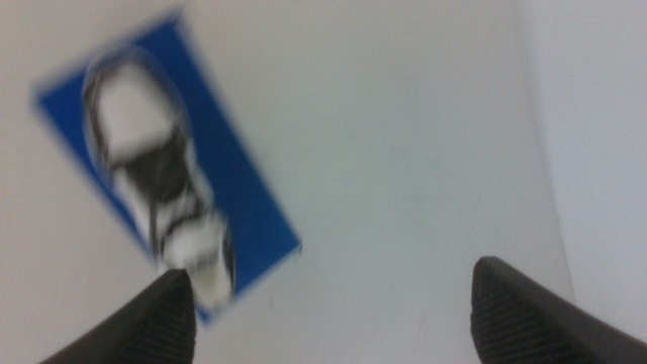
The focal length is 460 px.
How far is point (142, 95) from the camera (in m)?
0.260
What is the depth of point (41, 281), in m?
0.294
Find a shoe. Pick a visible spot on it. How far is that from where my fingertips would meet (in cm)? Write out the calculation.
Where the fingertips would meet: pixel (342, 294), depth: about 11.9 cm
Shoe: pixel (137, 130), depth: about 25.9 cm
Forward = object depth - fingertip depth = 25.9 - 11.9 = 14.0 cm
Right of the fingertips: about -11.1 cm
Down from the fingertips: about -5.9 cm
Straight-line distance = sqrt(forward^2 + right^2 + down^2) = sqrt(14.0^2 + (-11.1)^2 + (-5.9)^2) = 18.8 cm
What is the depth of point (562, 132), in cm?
47.7
